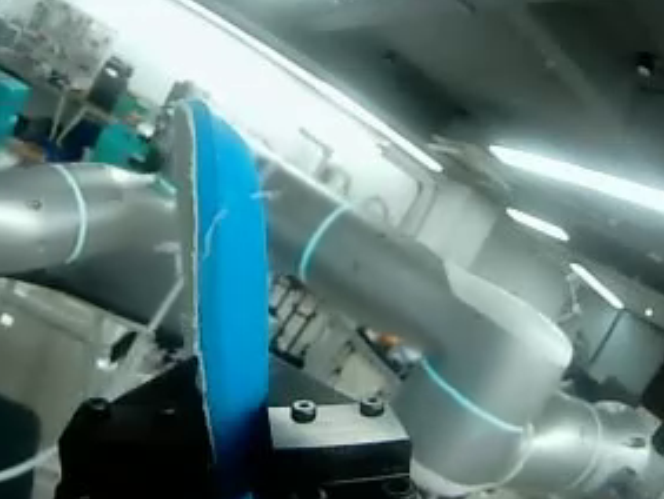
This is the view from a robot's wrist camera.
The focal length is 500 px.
The range from the camera to point x=441, y=50 is 15.2 ft.
Behind point x=493, y=43, at a greater camera distance, sits point x=476, y=184, by 7.5 ft.
The distance between the lens and point x=592, y=107 is 12.2 ft.
The image puts point x=611, y=81 at a depth of 11.3 ft.
Point x=493, y=43 lies at a distance from point x=636, y=274 of about 12.5 ft.
The depth of point x=495, y=420 is 1.4 ft.
